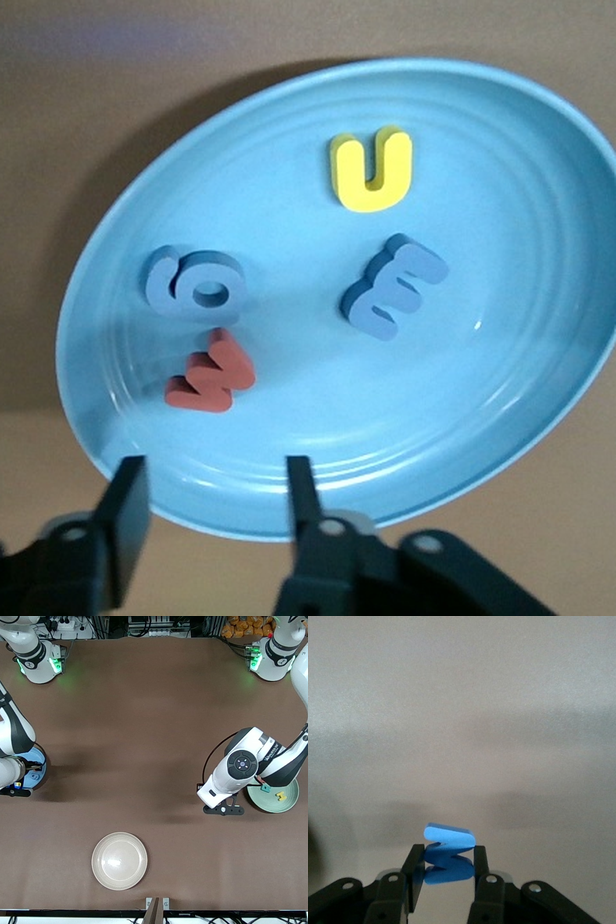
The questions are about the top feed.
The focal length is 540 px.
Input: Where does the mid-blue plate at pixel (498,396) sit, left or right, with respect to the gripper? Answer in JSON.
Output: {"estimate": "right"}
Input: Is the arm lined up on the red letter at pixel (214,379), give or take 0.05 metres? Answer in JSON.
Output: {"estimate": true}
Input: Gripper-frame vertical error to the mid-blue plate at pixel (498,396)? Measure in m. Answer in JSON. Positive means up.
Output: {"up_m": 0.008}
Input: In the direction the fingers point, how far is the yellow letter at pixel (367,199) ahead of the jaws? Measure in m. Answer in JSON.
Output: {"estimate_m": 0.009}
Input: Moving forward 0.064 metres along where it's aimed, does the hand stay short of the red letter at pixel (214,379)? Answer in JSON.
Output: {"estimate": false}
Input: Estimate how much forward motion is left before the fingertips come level with the mid-blue plate at pixel (498,396). Measure in m. Answer in JSON.
Output: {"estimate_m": 0.056}
Input: How far left/right must the TCP travel to sit in line with the yellow letter at pixel (367,199)? Measure in m. Answer in JSON. Positive means right.
Output: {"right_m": 0.046}
Input: by how far is the yellow letter at pixel (367,199) above or below the gripper axis in the wrist cam image
Measure in m. Answer in JSON. Count up as positive.
Output: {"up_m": 0.085}
